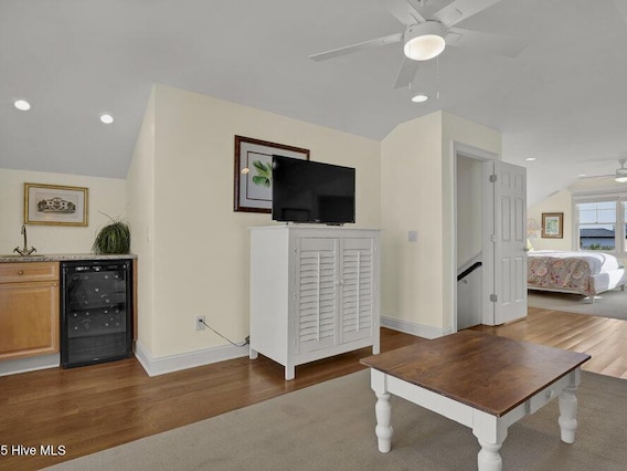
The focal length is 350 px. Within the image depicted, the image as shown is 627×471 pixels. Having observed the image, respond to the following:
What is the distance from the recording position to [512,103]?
3770 millimetres

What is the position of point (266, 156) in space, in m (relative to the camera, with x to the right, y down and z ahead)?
(-0.45, -0.76, 3.38)

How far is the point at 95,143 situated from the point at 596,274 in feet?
24.9

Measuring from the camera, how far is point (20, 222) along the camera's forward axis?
3.33m

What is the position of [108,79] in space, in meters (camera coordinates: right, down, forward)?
(-1.57, -1.20, 2.69)

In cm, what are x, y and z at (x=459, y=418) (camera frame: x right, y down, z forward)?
(60, 75, 142)

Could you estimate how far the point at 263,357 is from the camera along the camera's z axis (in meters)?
3.19

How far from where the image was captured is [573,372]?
1.75m

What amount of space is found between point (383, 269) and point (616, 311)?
3812mm

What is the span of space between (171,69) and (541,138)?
16.2 feet

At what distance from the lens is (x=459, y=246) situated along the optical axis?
469 cm

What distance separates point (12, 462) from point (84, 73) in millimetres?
2479

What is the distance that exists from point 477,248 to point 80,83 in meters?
4.57

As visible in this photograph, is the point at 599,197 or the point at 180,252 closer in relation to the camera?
the point at 180,252

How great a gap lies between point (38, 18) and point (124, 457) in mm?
2613

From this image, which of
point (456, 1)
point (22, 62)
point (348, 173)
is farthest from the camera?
point (348, 173)

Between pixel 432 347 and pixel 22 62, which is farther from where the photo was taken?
pixel 22 62

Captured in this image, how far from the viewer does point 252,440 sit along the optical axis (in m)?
1.87

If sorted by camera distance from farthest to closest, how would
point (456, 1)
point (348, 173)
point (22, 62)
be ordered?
point (348, 173), point (22, 62), point (456, 1)

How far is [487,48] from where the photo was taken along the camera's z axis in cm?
198

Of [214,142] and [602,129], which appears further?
[602,129]

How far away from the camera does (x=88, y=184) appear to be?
3624 millimetres

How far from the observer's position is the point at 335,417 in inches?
82.9
